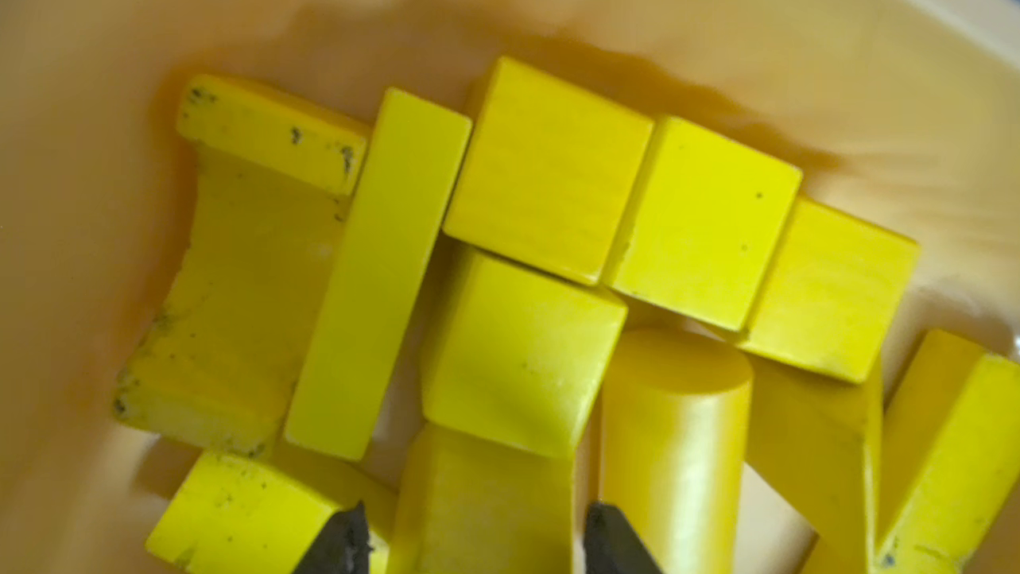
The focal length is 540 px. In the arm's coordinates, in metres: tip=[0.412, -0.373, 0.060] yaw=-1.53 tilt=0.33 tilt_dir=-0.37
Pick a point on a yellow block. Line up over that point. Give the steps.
Yellow block: pixel (480, 528)
Where the gripper would land: (465, 541)
Error right in the image ≈ 0.003 m
Error up in the image ≈ 0.002 m
Image right, in the arm's axes = (cos(yaw), sin(yaw)) = (cos(-1.53), sin(-1.53)) = (0.041, -0.999)
Image up, in the arm's axes = (-sin(yaw), cos(yaw)) = (0.999, 0.041)
Move = error right × image right + error up × image up = 0.003 × (0.041, -0.999) + 0.002 × (0.999, 0.041) = (0.002, -0.003) m
Target = tip + move = (0.412, -0.373) + (0.002, -0.003) = (0.414, -0.376) m
Distance to move = √(0.002² + (-0.003)²) = 0.004 m
Already lined up (within 0.02 m)? 0.004 < 0.02, so yes
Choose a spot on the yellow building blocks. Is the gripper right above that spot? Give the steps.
Yellow building blocks: pixel (546, 172)
Where the gripper would land: (465, 541)
Error right in the image ≈ 0.014 m
Error up in the image ≈ 0.060 m
Image right, in the arm's axes = (cos(yaw), sin(yaw)) = (cos(-1.53), sin(-1.53)) = (0.041, -0.999)
Image up, in the arm's axes = (-sin(yaw), cos(yaw)) = (0.999, 0.041)
Move = error right × image right + error up × image up = 0.014 × (0.041, -0.999) + 0.060 × (0.999, 0.041) = (0.061, -0.012) m
Target = tip + move = (0.412, -0.373) + (0.061, -0.012) = (0.473, -0.385) m
Distance to move = √(0.061² + (-0.012)²) = 0.062 m
Lined up (within 0.02 m)? 0.062 ≥ 0.02, so no
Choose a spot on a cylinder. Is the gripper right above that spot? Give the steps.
Cylinder: pixel (673, 444)
Where the gripper would land: (465, 541)
Error right in the image ≈ 0.041 m
Error up in the image ≈ 0.011 m
Image right, in the arm's axes = (cos(yaw), sin(yaw)) = (cos(-1.53), sin(-1.53)) = (0.041, -0.999)
Image up, in the arm's axes = (-sin(yaw), cos(yaw)) = (0.999, 0.041)
Move = error right × image right + error up × image up = 0.041 × (0.041, -0.999) + 0.011 × (0.999, 0.041) = (0.013, -0.041) m
Target = tip + move = (0.412, -0.373) + (0.013, -0.041) = (0.425, -0.414) m
Distance to move = √(0.013² + (-0.041)²) = 0.043 m
Lined up (within 0.02 m)? 0.043 ≥ 0.02, so no
